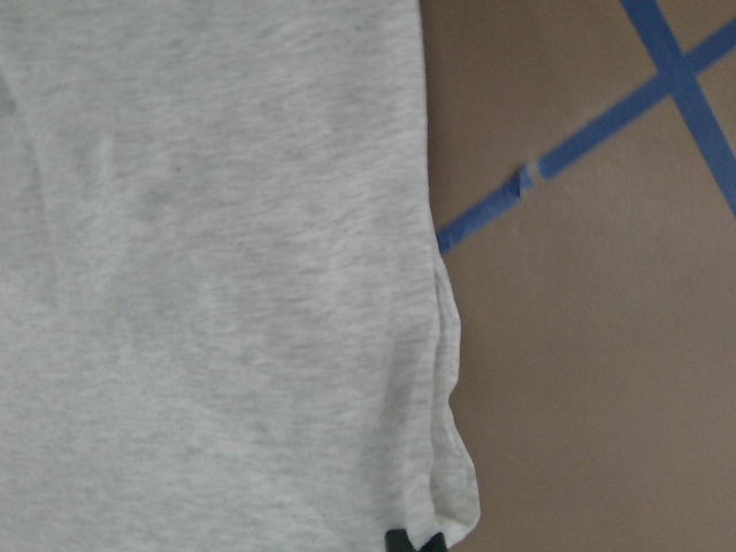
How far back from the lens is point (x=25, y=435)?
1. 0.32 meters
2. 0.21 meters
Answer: 2. 0.21 meters
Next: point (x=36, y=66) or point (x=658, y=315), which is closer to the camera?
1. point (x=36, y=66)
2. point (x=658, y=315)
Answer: 1. point (x=36, y=66)
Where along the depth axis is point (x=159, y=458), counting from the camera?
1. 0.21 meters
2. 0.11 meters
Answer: 1. 0.21 meters
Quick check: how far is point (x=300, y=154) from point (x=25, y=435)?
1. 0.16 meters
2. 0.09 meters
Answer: 1. 0.16 meters
